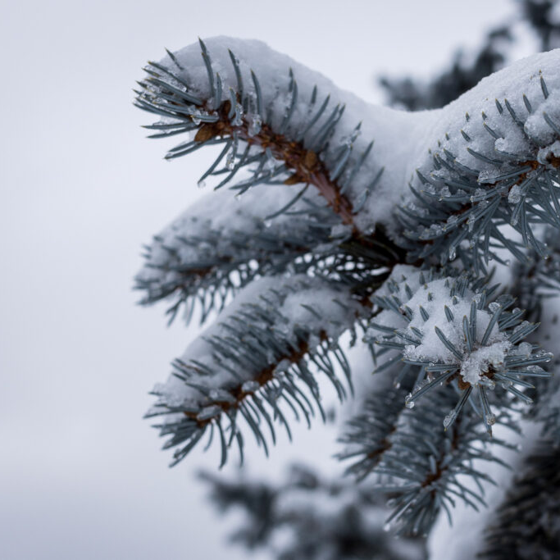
Can you tell if point <530, 189> is closer to the camera than the evergreen tree branch at <258, 364>?
(A) No
(B) Yes
B

Is the separation between the snow-covered spruce branch at <455, 176> and the camera under 0.5m?
(A) Yes
(B) No
A

The reddish-brown branch stem at <284, 153>: more than 0.5m from the lens or not?
(A) No
(B) Yes
A

Does point <443, 352> sit beyond the 0.1m mark from the camera?
(A) Yes
(B) No
A

Which is farther from the spot the photo was taken from, point <258, 382> or point <525, 148>?
(A) point <525, 148>
(B) point <258, 382>
B

Report the point-to-point distance between the snow-covered spruce branch at <455, 176> and the reddish-brown branch stem at <284, 153>.
(A) 0.049m
(B) 0.021m
(C) 0.032m
(D) 0.074m
D

